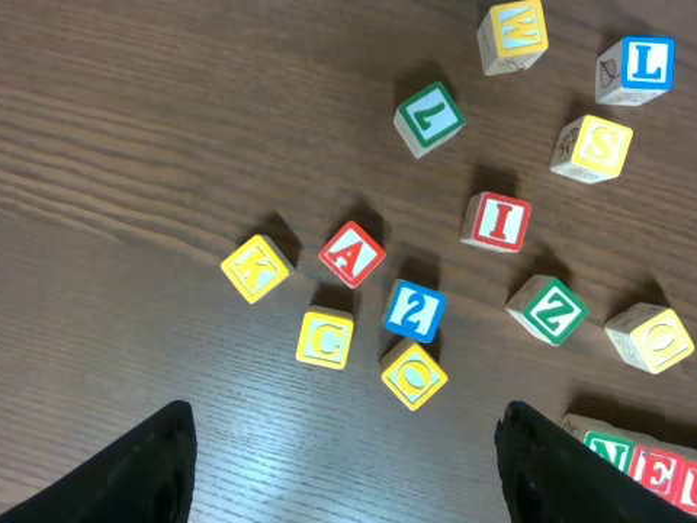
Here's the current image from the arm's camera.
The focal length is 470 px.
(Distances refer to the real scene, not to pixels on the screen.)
The estimated distance from the point at (185, 297) to the point at (500, 42) is 248 mm.
The straight-line distance between the point at (607, 262) and the point at (565, 225) is 36 mm.
In camera coordinates, the point at (556, 408) has a depth of 309 mm.
The estimated depth of the point at (185, 297) from the camera is 306 mm.
From the viewpoint of this photo, the point at (481, 188) is 306 mm away.
Between the point at (556, 408) and the point at (481, 188), the distance is 153 mm.
From where the picture was taken, the point at (607, 262) is about 307 mm away.
